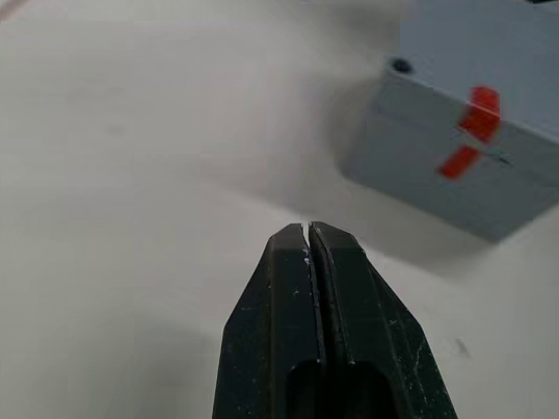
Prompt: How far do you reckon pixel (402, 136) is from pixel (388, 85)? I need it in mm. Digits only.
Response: 22

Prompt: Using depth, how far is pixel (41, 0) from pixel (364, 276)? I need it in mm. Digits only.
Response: 235

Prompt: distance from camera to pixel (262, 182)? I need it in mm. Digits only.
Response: 170

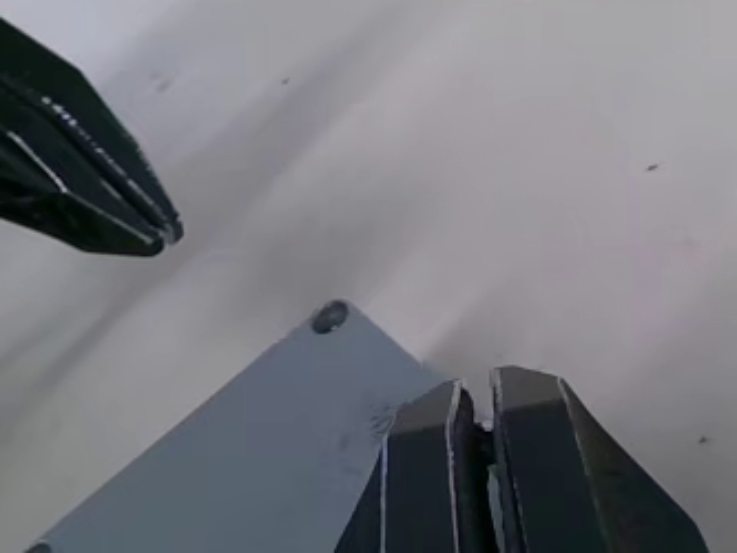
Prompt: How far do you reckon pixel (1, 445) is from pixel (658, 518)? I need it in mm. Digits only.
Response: 206

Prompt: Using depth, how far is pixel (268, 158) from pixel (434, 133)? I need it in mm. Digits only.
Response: 57

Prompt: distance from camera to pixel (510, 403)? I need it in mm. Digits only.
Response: 86

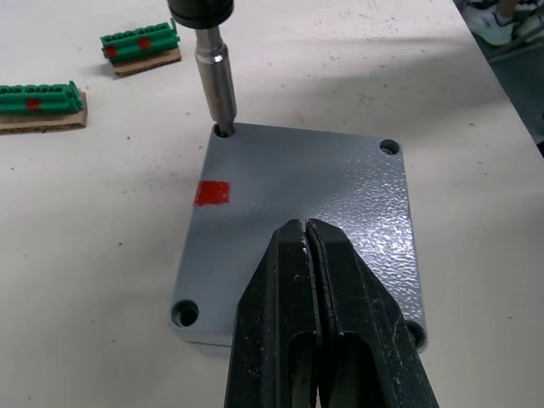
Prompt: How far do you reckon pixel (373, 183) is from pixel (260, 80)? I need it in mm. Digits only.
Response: 140

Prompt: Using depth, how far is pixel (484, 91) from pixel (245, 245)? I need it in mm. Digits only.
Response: 224

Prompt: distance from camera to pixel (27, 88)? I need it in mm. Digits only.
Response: 181

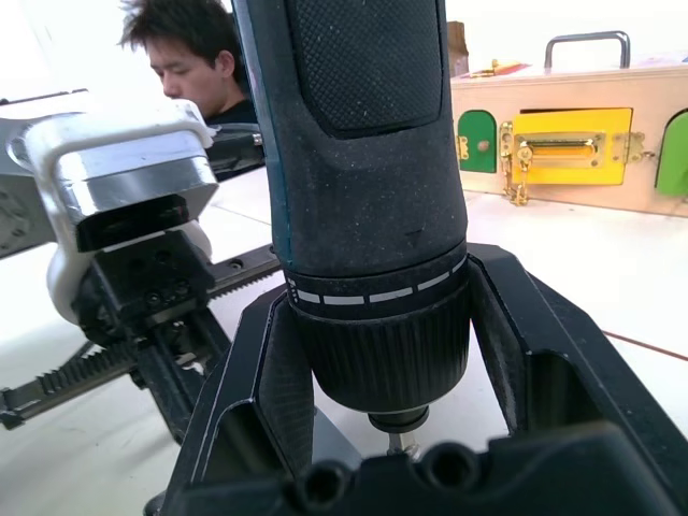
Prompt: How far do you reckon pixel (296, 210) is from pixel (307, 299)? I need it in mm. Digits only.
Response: 17

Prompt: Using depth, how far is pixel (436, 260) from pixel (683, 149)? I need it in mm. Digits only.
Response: 350

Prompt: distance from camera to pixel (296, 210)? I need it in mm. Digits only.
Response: 71

